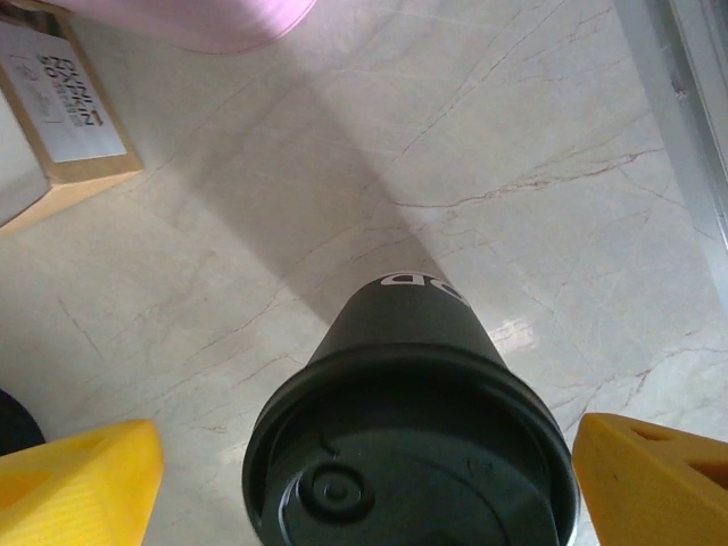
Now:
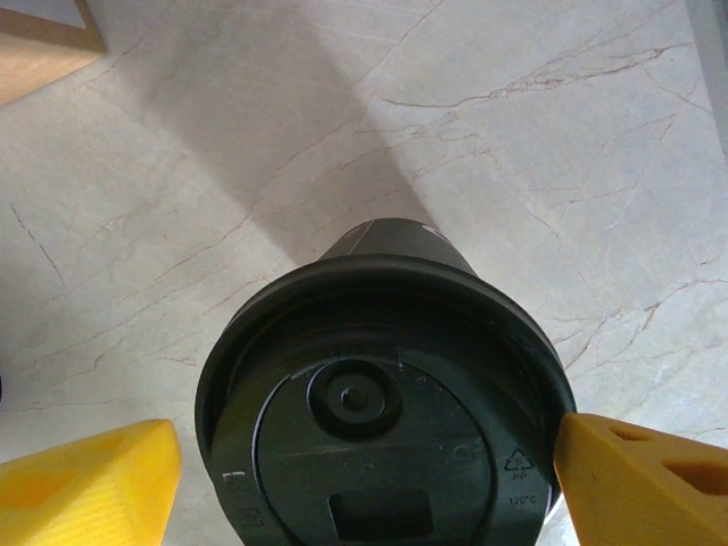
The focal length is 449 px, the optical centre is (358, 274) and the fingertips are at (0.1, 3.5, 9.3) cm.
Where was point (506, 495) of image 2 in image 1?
out of view
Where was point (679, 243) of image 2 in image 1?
[664, 317]
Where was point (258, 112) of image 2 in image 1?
[278, 215]
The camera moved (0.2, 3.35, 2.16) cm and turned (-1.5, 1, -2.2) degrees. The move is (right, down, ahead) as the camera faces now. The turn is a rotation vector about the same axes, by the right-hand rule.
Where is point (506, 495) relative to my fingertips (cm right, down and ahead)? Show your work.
Match in image 1: out of view, so can't triangulate
Depth ≈ 8.8 cm
Right of the camera = (x - centre x) · depth / focal length = (506 - 358) · 8.8 / 449 = 2.9 cm
Down from the camera = (y - centre y) · depth / focal length = (495 - 274) · 8.8 / 449 = 4.3 cm
From the fingertips = (right, down, depth) - fingertips = (2.9, 4.3, 8.8) - (0.1, 3.5, 9.3) = (2.8, 0.8, -0.5) cm
Would closing now pinch that exact spot? maybe
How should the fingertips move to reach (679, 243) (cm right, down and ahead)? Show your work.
Match in image 1: (664, 317)
Lens distortion: small
Without the rotation = (664, 317) rotated by (1.5, -1, 2.2) degrees = (650, 316)
Shift in y = 316 - 243 = 73 px
Pixels from centre = 316 - 274 = 42 px
Depth = (focal length · move down - pixels from centre · move ahead) / shift = (449 · 3.35 - 42 · 2.16) / 73 = (1504.15 - 90.72) / 73 = 1413.43 / 73 = 19.4 cm
Right of the camera ≈ 14.1 cm
Down from the camera ≈ -1.3 cm
From the fingertips = (right, down, depth) - fingertips = (14.1, -1.3, 19.4) - (0.1, 3.5, 9.3) = (14.0, -4.8, 10.1) cm
Would closing now pinch that exact spot? no
